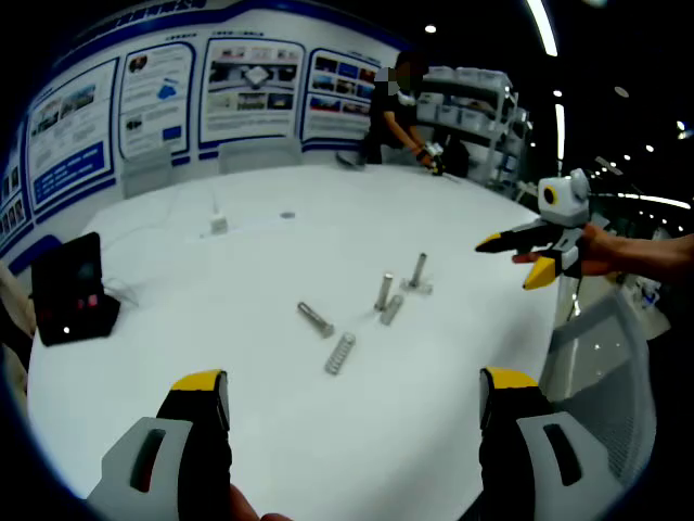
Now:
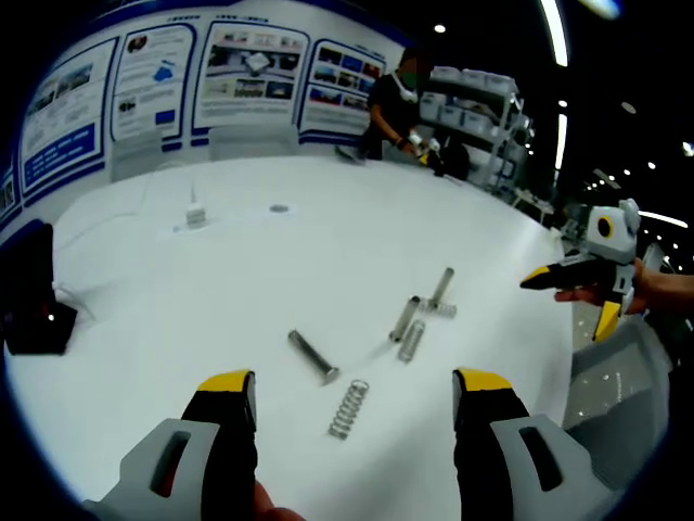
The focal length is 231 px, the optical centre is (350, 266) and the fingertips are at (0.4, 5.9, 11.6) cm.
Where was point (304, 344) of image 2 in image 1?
[309, 311]
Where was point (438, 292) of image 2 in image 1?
[416, 274]
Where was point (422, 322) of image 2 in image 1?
[400, 297]
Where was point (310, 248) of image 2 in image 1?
[315, 244]
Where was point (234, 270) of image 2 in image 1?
[255, 264]
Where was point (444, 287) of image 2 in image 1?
[420, 269]
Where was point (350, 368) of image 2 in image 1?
[343, 327]
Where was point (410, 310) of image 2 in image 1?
[386, 284]
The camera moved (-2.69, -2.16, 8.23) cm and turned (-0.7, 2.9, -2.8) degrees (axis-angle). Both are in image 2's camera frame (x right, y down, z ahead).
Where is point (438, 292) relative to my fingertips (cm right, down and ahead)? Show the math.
In image 1: (416, 274)
Lens distortion: too large to triangulate
Depth ≈ 27.7 cm
Right of the camera ≈ 11.2 cm
Down from the camera ≈ 3.4 cm
Offset = (right, down, depth) - fingertips = (11.2, 3.4, 27.7) - (0.4, 5.9, 11.6) = (10.8, -2.5, 16.1) cm
If I closed now, would that point be between the fingertips? no
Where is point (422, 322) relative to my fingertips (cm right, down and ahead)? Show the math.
In image 1: (400, 297)
Lens distortion: small
With the camera's turn undone = (400, 297) rotated by (0.7, -2.9, 2.8) degrees = (386, 296)
Parallax in x = 386 - 422 = -36 px
Pixels from centre = 386 - 350 = 36 px
Depth = (focal length × move right - pixels from centre × move ahead) / parallax = (231 × (-2.69) - 36 × 8.23) / (-36) = (-621.39 - 296.28) / (-36) = -917.67 / (-36) = 25.5 cm
Right of the camera ≈ 8.4 cm
Down from the camera ≈ 6.6 cm
Offset = (right, down, depth) - fingertips = (8.4, 6.6, 25.5) - (0.4, 5.9, 11.6) = (8.0, 0.7, 13.9) cm
If I closed now, would that point be between the fingertips? no
